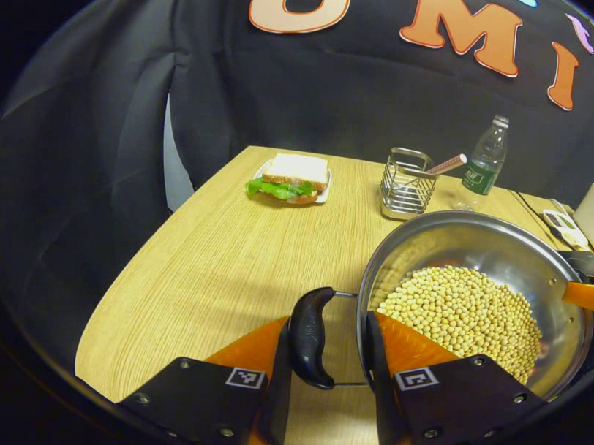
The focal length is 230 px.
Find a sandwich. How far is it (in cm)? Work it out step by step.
Location: (294, 179)
Edges: (262, 175), (328, 183)
Size in pixels = √((328 - 262)² + (183 - 175)²) = 66 px
Actual size ≈ 10.4 cm
Depth = focal length · actual size / size in pixels = 230 · 10.4 / 66 = 36.2 cm
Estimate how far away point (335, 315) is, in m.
0.208
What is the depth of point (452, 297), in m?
0.192
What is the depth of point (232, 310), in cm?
19.6
